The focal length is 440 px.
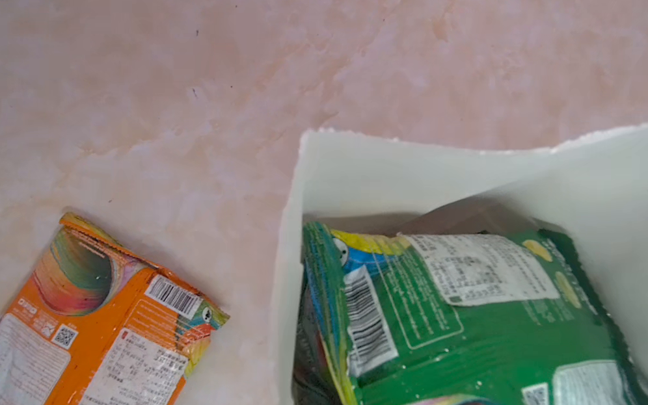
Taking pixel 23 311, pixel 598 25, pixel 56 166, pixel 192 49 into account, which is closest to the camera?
pixel 23 311

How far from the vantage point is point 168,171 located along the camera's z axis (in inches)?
14.21

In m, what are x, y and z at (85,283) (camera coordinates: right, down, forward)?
(-0.157, 0.053, 0.318)

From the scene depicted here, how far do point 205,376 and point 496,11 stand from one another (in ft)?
1.299

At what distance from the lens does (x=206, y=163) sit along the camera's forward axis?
0.365 metres

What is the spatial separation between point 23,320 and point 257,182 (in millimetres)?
177

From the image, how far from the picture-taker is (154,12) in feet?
1.260

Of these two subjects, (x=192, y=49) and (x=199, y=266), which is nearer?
(x=199, y=266)

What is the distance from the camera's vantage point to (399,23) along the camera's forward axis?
403 millimetres

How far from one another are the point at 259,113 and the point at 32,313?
0.205 m

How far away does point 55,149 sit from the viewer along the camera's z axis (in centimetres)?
35.7

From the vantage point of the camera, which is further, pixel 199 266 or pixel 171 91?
pixel 171 91

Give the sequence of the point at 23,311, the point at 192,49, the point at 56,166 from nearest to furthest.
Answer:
the point at 23,311, the point at 56,166, the point at 192,49

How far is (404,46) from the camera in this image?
39.9 cm

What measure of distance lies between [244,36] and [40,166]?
0.178m

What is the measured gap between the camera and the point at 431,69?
39.7 cm

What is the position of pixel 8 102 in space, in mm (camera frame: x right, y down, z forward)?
(-225, -66, 361)

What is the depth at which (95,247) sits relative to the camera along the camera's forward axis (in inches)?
12.94

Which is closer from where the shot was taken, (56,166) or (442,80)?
(56,166)

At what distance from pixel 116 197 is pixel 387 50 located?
248 mm

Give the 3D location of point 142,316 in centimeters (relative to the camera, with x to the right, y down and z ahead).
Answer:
(-12.0, 7.4, 31.3)

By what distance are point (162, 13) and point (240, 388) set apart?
0.284m

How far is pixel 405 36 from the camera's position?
1.315 feet
